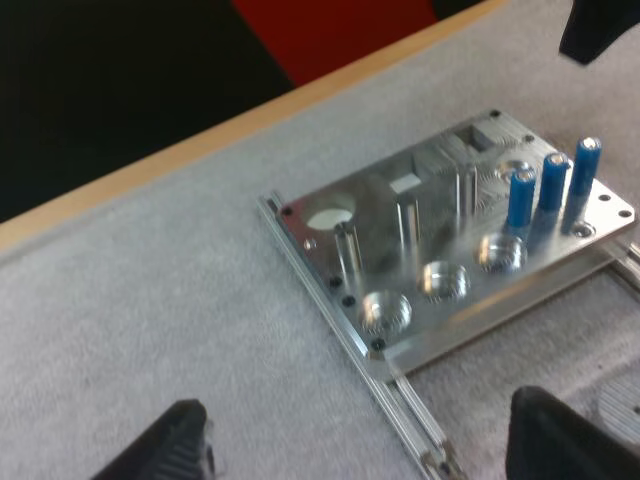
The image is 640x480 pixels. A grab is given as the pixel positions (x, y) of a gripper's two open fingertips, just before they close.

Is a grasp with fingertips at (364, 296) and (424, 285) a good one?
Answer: No

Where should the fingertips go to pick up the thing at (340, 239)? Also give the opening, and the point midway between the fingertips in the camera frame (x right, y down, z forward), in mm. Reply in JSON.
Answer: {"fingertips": [[325, 259], [373, 249]], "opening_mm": 38, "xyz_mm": [13, 2, 479]}

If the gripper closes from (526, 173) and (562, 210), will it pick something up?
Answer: Yes

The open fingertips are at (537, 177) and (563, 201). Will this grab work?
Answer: Yes

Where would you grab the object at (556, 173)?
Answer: [[537, 173], [569, 203]]

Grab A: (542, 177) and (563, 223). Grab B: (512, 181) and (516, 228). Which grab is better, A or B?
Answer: B

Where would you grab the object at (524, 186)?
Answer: [[501, 185], [537, 225]]

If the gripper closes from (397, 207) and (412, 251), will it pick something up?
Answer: Yes

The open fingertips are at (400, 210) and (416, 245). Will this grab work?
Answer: Yes

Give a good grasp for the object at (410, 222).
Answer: [[394, 239], [429, 225]]

